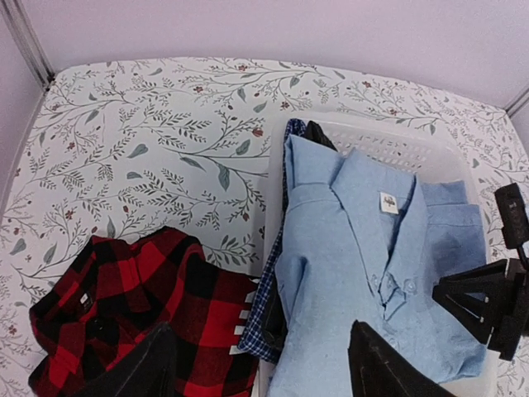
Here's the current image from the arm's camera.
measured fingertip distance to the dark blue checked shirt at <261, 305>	10 cm
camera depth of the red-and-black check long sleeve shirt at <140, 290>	25 cm
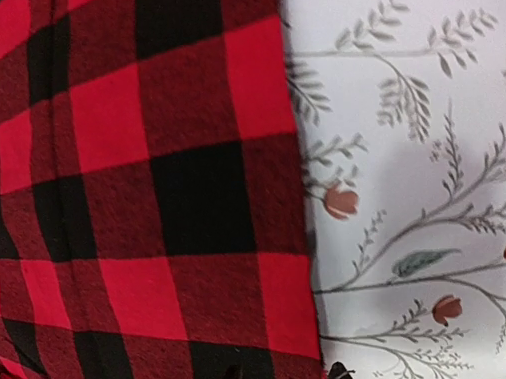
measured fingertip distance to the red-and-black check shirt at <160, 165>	9 cm
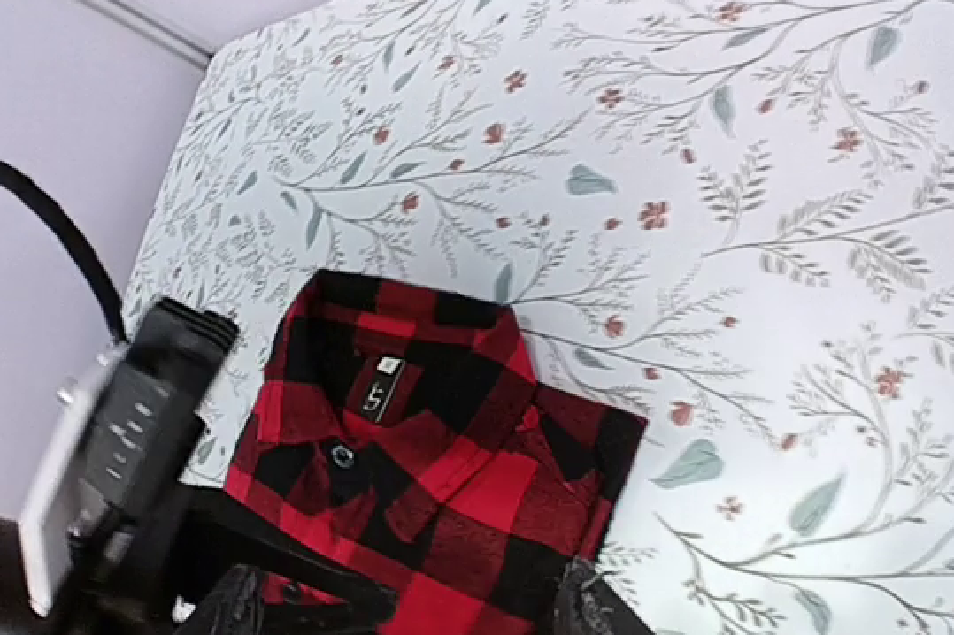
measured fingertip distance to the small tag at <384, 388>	26 cm
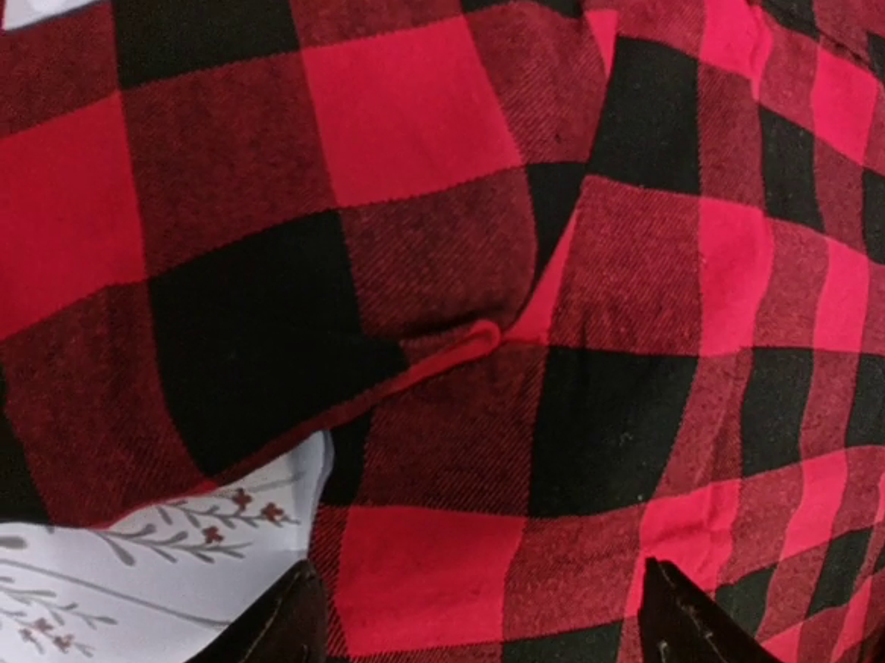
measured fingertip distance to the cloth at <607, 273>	7 cm
